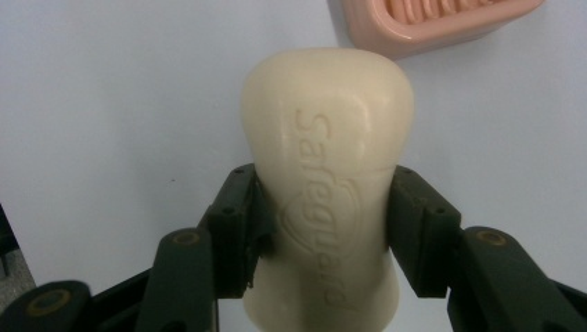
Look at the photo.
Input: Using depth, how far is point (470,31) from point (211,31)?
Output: approx 12.4 cm
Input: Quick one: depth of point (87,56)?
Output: Around 15.3 cm.
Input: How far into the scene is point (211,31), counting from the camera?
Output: About 15.3 cm.
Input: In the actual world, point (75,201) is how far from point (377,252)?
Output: About 16.8 cm.
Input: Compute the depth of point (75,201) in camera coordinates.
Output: 16.8 cm, roughly.
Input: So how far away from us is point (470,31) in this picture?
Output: Its depth is about 13.6 cm.
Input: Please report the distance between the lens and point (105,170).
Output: 16.5 cm.
